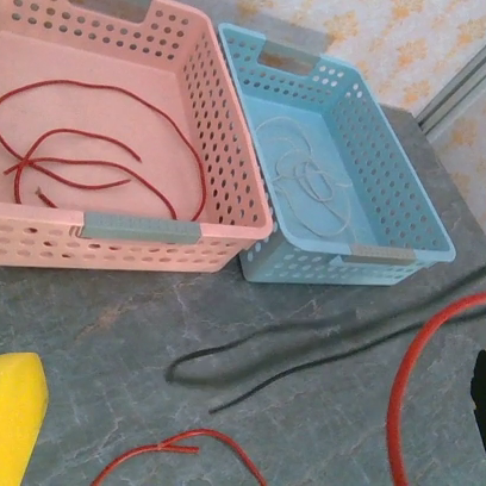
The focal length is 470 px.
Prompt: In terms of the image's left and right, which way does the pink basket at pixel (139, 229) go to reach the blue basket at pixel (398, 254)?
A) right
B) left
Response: A) right

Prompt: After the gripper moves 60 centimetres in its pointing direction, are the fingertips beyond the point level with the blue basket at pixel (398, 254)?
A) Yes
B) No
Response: A) Yes

